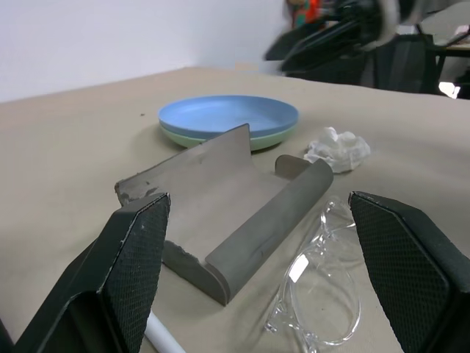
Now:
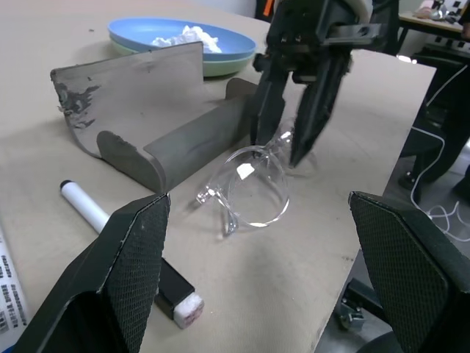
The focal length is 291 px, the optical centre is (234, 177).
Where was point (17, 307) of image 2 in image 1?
out of view
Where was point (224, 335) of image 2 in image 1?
out of view
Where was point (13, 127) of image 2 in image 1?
[80, 231]
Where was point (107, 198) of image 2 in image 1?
[171, 313]
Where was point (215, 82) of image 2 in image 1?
[263, 156]
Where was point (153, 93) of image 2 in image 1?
[205, 182]
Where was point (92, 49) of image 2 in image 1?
[144, 135]
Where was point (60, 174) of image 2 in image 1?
hidden
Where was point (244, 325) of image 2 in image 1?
out of view
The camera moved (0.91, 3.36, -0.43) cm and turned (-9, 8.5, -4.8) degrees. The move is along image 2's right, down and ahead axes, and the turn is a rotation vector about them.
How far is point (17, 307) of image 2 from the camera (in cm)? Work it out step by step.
Match in image 1: out of view, so can't triangulate
Depth by eye ≈ 11.1 cm
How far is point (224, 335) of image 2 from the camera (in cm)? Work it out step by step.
Match in image 1: out of view, so can't triangulate
Depth by eye ≈ 11.4 cm
